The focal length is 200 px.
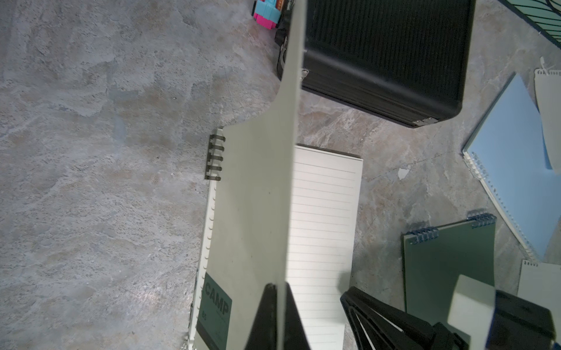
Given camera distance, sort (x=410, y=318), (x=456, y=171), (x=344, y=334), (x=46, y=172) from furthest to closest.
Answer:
(x=456, y=171) > (x=344, y=334) > (x=410, y=318) > (x=46, y=172)

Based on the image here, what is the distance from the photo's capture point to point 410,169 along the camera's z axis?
28.0cm

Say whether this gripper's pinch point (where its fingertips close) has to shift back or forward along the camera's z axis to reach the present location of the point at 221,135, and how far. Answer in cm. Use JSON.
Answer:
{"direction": "forward", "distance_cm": 11.4}

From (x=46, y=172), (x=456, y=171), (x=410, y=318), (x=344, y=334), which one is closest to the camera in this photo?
(x=46, y=172)

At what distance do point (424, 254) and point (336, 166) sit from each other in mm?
188

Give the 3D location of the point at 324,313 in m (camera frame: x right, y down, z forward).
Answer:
(0.059, 0.159, 0.244)

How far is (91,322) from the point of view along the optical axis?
18.1cm

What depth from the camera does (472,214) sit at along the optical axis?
0.315 m

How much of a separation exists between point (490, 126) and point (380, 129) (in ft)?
0.695

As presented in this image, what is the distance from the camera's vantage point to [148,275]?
193 mm

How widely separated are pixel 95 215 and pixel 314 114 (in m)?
0.245

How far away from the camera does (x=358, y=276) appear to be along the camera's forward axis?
259 millimetres

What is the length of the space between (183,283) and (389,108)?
29.0cm

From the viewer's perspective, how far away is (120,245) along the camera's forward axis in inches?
7.33

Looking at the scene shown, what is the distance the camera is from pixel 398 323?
197 millimetres

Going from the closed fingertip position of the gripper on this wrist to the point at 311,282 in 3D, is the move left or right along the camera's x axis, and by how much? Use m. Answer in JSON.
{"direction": "right", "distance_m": 0.042}

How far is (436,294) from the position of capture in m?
0.293

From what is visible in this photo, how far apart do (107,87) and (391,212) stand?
35.3 cm

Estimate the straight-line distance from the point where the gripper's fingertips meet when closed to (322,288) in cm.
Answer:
17.6

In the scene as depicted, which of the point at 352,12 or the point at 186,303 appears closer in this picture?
the point at 352,12

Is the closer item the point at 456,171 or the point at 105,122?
the point at 105,122

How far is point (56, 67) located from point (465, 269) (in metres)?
0.560

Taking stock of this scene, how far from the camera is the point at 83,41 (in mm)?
180

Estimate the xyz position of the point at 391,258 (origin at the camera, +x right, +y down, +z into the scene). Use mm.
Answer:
(159, 105, 273)

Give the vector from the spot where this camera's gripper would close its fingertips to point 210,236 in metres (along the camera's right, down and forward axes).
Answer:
(-0.070, 0.008, 0.111)

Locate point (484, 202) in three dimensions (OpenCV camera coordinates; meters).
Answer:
(0.342, 0.037, 0.322)
